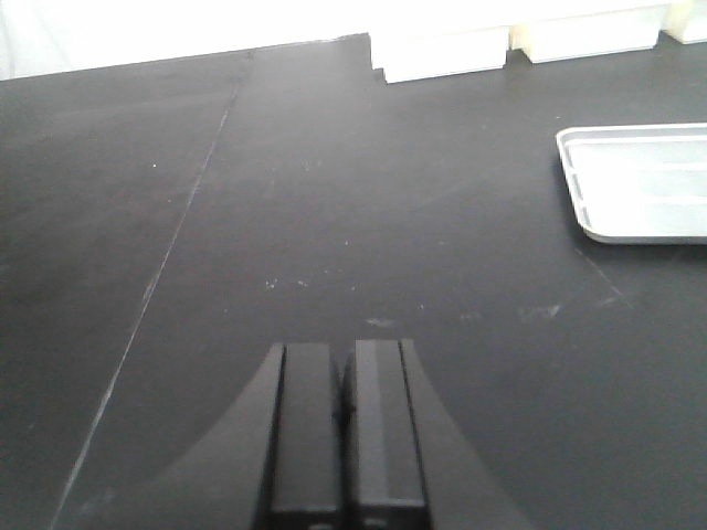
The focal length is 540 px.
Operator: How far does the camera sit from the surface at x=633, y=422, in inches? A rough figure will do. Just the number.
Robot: 10
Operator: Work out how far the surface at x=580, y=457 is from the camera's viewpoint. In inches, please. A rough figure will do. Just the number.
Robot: 9
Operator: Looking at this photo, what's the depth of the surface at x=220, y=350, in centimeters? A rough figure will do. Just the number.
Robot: 31
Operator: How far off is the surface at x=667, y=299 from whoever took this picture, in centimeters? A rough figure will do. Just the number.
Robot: 30
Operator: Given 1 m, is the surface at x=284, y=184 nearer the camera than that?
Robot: Yes
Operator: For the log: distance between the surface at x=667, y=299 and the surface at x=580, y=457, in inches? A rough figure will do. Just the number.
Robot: 5
